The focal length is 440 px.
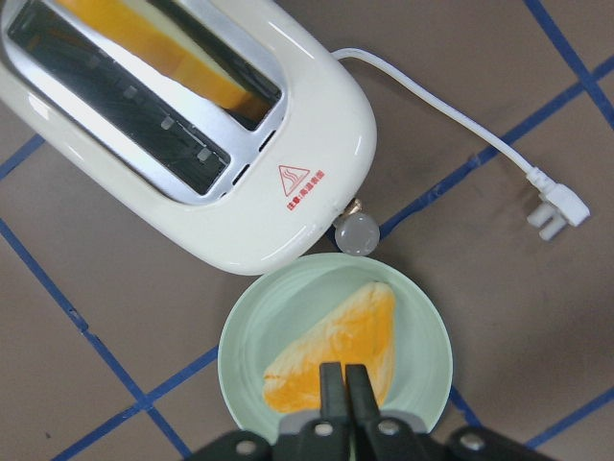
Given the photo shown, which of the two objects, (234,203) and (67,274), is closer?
(234,203)

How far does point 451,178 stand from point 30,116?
297 millimetres

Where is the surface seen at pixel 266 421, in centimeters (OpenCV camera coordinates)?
(-4.1, 17.3, 39.7)

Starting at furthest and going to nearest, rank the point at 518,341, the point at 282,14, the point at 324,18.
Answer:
the point at 518,341 → the point at 324,18 → the point at 282,14

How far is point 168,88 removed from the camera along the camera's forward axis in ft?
0.73

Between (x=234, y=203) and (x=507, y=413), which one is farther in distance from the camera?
(x=507, y=413)

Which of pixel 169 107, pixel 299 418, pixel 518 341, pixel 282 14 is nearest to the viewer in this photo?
pixel 299 418

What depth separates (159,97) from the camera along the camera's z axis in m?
0.23

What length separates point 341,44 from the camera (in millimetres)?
359

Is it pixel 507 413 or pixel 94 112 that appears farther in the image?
pixel 507 413

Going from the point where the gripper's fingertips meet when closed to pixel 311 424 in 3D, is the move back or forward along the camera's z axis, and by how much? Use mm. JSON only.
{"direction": "back", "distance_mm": 45}

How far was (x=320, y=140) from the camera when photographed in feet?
0.72

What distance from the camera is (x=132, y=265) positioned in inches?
15.58

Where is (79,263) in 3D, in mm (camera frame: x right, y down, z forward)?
(-210, 32, 398)

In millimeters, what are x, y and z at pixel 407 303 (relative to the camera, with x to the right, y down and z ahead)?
(80, 64, 376)

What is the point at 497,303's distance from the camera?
1.251 ft

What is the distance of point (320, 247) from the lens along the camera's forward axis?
0.38 meters

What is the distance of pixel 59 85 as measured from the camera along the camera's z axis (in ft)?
0.74

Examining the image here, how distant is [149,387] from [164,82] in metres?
0.30

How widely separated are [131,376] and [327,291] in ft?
0.66

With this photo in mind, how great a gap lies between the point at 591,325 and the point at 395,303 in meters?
0.17

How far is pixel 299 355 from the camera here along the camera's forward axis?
359 mm

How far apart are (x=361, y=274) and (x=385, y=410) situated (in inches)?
4.96

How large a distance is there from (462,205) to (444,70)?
0.11m

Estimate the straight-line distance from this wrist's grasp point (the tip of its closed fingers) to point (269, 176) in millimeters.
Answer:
112

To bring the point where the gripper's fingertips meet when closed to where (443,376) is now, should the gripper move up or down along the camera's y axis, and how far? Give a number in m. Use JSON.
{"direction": "down", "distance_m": 0.065}

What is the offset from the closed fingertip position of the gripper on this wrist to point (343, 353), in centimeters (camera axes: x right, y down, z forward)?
(1.4, 3.9, 18.7)
